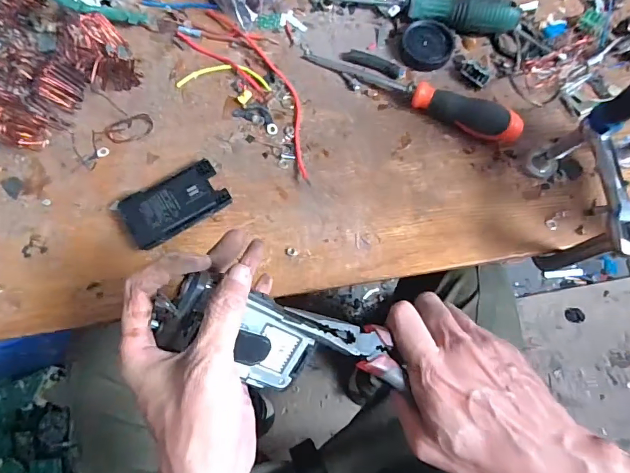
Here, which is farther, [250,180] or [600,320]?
[600,320]

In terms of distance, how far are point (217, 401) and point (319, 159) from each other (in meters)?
0.25

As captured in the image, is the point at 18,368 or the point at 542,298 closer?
the point at 18,368

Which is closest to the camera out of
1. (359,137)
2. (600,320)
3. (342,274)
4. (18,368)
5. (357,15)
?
(342,274)

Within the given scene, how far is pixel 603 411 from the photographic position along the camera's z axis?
999 mm

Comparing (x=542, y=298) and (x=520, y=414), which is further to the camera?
(x=542, y=298)

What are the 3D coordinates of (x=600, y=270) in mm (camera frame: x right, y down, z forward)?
(757, 91, 1150)

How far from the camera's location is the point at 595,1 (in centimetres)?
46.8

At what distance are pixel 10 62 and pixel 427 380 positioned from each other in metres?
0.45

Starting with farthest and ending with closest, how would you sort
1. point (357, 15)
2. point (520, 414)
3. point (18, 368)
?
1. point (18, 368)
2. point (357, 15)
3. point (520, 414)

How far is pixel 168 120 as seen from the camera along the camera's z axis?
0.41 meters

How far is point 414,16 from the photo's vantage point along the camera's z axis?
0.44 meters

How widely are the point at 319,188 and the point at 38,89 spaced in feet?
0.91

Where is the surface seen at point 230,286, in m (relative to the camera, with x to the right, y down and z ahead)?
(-0.048, 0.029, 0.241)

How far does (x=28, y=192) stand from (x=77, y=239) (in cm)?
6.8

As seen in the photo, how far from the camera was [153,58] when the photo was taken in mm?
432

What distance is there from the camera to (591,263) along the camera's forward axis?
1.14 meters

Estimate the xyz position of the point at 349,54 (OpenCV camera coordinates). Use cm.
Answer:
(3.5, -18.7, 44.1)

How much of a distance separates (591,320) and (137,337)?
116.5cm

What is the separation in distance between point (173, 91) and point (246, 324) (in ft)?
0.88

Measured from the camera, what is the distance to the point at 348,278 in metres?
0.38

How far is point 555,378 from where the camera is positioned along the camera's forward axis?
103.9 cm

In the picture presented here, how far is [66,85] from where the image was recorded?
0.40 metres
